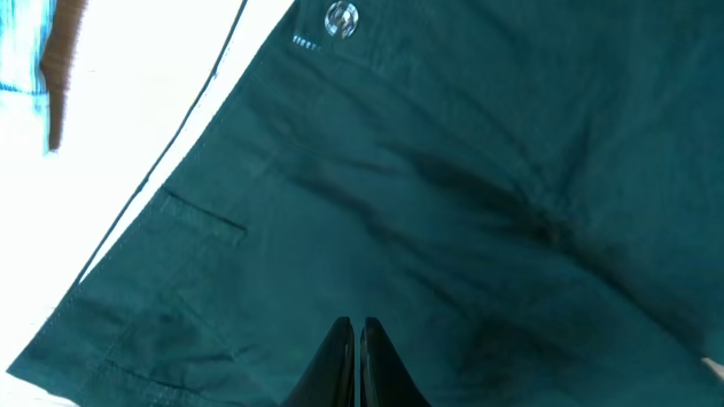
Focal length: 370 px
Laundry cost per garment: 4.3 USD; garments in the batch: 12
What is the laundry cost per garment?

The laundry cost per garment is 4.3 USD.

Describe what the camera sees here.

A dark teal piece of fabric, which looks like a garment, is spread over a bright white surface and fills most of the view. The tips of a black gripper show at the bottom edge. A thin dark line runs diagonally across the white area on the left, and part of a light blue and brown item shows in the upper left corner.

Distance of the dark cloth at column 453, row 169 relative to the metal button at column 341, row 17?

0.099 metres or so.

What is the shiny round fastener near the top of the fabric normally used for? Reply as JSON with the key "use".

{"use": "fastening a garment closed"}

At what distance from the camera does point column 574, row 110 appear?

It's roughly 0.203 metres from the lens.

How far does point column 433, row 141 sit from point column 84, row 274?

My estimate is 0.218 metres.

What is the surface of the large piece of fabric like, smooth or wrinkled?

Wrinkled, with soft folds

